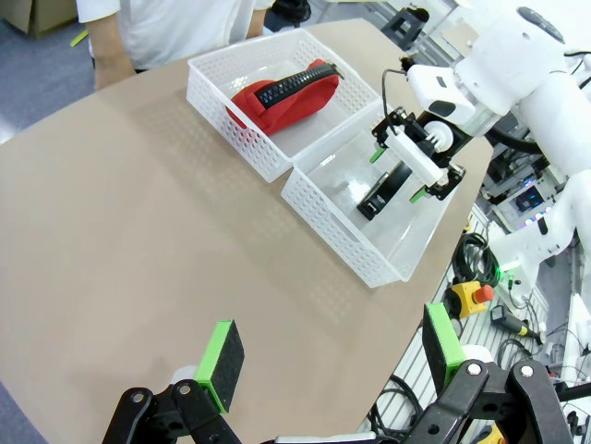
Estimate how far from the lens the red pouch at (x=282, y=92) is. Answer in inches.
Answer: 17.1
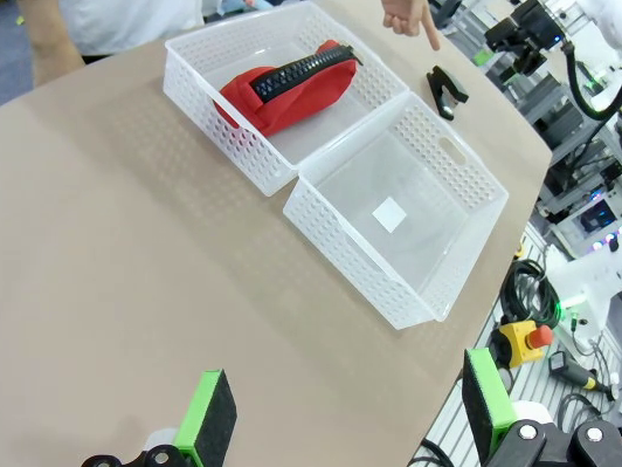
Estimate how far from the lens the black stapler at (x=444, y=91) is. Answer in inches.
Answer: 30.2
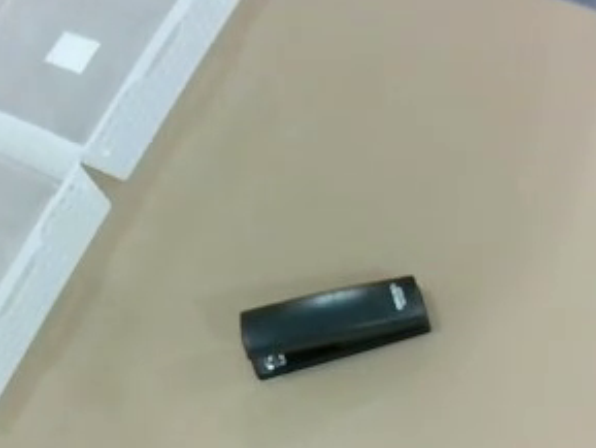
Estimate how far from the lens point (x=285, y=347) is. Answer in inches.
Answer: 18.0
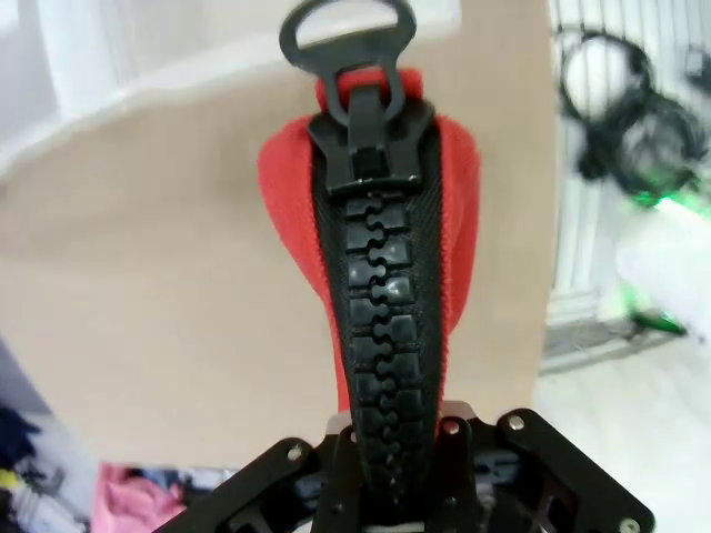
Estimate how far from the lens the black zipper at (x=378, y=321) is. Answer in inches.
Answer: 3.1
